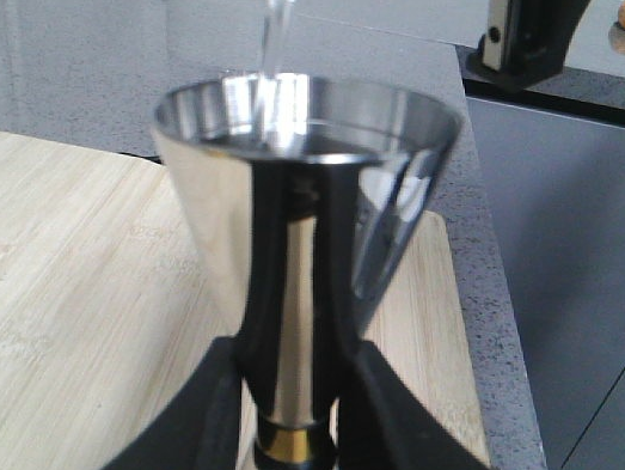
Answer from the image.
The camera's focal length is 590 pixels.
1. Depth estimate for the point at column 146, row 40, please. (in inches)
roughly 22.1 in
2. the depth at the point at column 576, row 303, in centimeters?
roughly 89.2 cm
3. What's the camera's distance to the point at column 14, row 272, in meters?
roughly 0.246 m
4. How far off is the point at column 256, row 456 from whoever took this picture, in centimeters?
roughly 11.4 cm
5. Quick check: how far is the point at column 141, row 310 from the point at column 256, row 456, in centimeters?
roughly 13.9 cm
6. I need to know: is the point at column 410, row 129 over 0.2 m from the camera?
no
